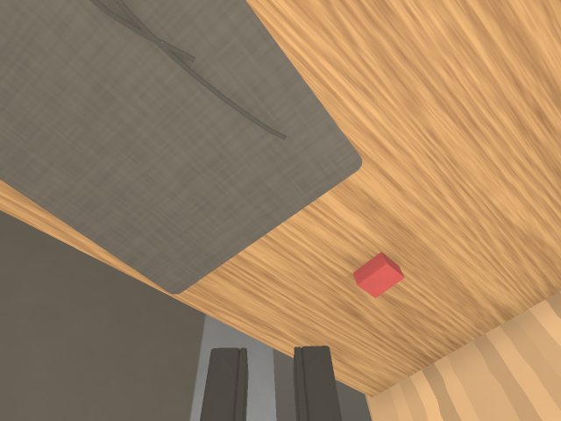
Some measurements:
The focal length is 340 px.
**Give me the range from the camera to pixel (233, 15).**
around 26.4 cm

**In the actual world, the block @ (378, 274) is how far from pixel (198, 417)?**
around 46.9 cm

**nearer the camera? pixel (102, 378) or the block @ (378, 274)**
the block @ (378, 274)

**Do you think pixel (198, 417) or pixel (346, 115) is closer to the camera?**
pixel (346, 115)

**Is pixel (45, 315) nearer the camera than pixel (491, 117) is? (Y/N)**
N

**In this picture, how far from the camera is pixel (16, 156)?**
around 31.5 cm

